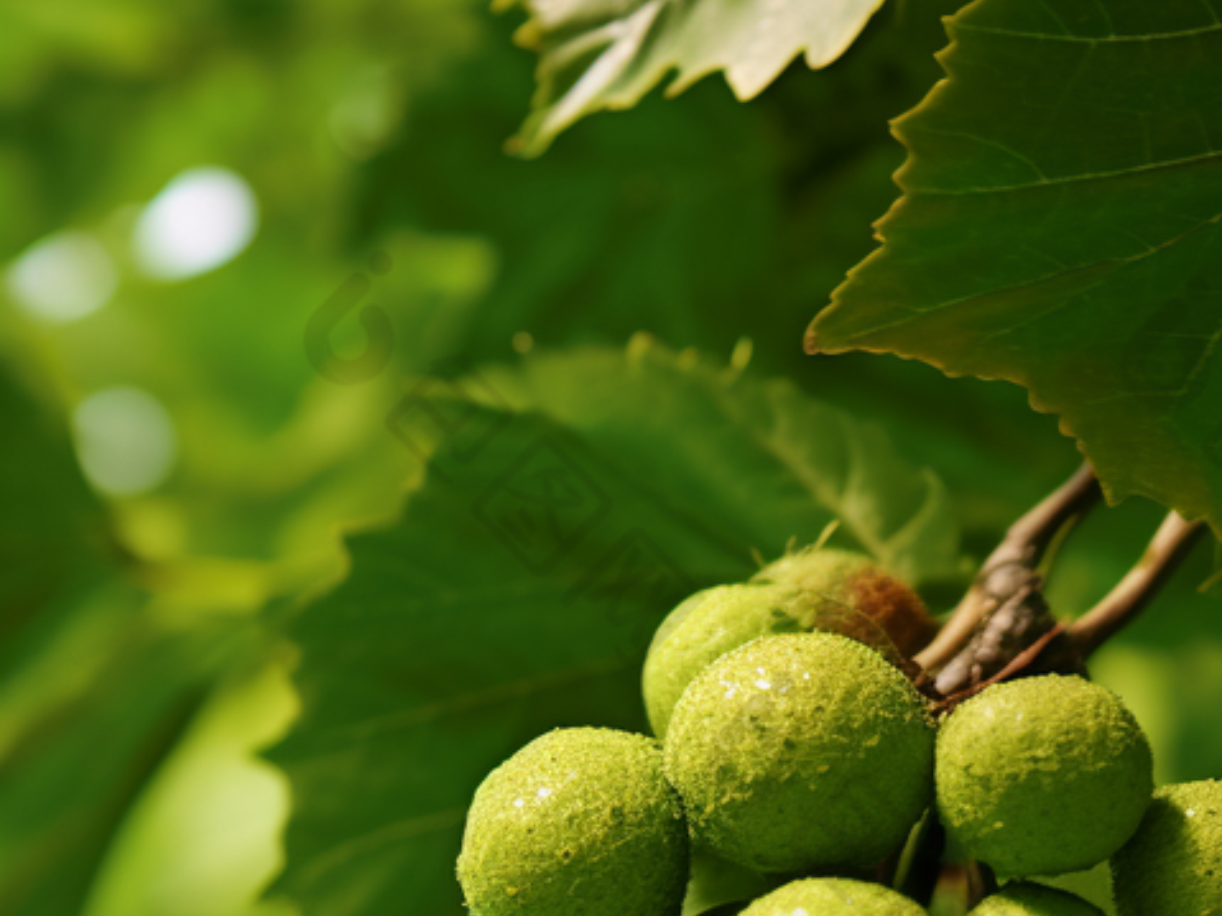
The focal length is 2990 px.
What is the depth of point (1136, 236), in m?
0.257
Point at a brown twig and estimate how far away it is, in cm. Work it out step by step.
Pixel: (1011, 567)
Edge pixels: (922, 672), (1090, 470)
Size in pixels = √((1090 − 922)² + (672 − 470)²) = 263 px
Real size ≈ 2.3 cm
Distance from the camera = focal length × real size ÷ size in pixels = 2990 × 2.3 ÷ 263 = 26.1 cm
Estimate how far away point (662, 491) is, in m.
0.319
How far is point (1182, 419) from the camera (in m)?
0.261
